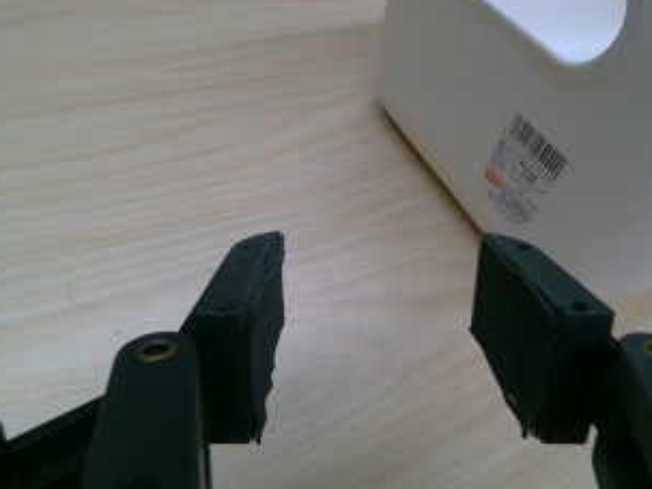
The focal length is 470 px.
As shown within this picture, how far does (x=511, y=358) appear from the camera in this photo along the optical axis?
87mm

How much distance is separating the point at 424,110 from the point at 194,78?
0.128 m

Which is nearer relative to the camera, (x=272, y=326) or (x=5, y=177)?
(x=272, y=326)

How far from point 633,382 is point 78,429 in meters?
0.077

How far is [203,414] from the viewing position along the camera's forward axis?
0.199ft

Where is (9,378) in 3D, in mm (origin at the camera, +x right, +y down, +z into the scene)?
(-99, 42, 147)

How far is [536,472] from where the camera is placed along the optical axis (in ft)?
0.474

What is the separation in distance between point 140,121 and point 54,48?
80 millimetres

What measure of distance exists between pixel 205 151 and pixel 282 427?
13.0 centimetres

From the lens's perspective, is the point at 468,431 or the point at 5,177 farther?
the point at 5,177

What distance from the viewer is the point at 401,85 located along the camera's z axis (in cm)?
21.3

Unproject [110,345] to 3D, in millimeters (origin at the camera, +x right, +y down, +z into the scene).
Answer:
(-71, 34, 156)

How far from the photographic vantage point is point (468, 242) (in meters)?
0.200

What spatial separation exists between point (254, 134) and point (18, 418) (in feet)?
0.490

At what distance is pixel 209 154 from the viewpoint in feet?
0.713

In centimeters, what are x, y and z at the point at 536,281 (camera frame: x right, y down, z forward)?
(3.7, 0.6, 8.1)

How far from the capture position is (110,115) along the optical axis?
22.7 centimetres

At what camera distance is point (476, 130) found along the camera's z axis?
0.172m

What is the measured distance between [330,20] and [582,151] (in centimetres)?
22.2

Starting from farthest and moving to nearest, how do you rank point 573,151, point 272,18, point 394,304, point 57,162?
point 272,18
point 57,162
point 394,304
point 573,151

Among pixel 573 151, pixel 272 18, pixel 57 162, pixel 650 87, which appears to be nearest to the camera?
pixel 650 87

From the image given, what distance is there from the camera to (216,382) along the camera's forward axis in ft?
0.248

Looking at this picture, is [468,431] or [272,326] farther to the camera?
[468,431]
